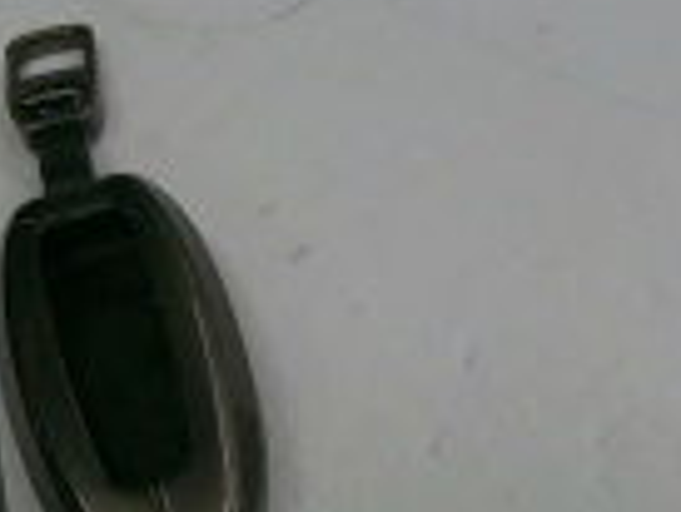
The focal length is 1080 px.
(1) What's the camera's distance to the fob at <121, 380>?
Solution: roughly 7.3 inches
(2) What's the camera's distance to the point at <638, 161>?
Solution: roughly 8.9 inches
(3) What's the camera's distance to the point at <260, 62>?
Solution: roughly 10.3 inches
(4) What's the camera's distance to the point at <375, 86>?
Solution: roughly 9.9 inches
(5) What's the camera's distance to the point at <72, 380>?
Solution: roughly 7.2 inches
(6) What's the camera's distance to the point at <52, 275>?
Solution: roughly 7.8 inches
